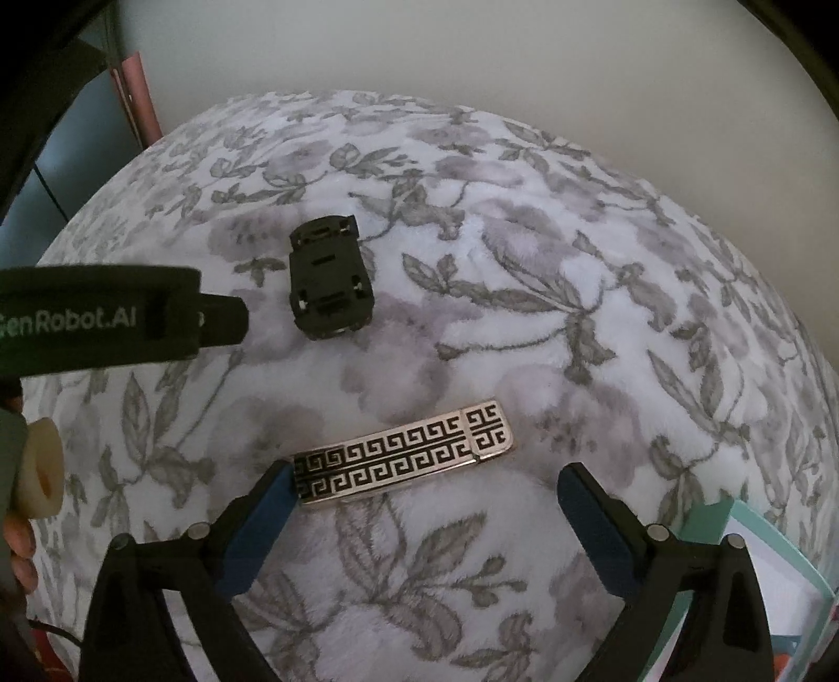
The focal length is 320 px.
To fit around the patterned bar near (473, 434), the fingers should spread 0.02 m.
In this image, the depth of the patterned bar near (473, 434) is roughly 0.11 m.
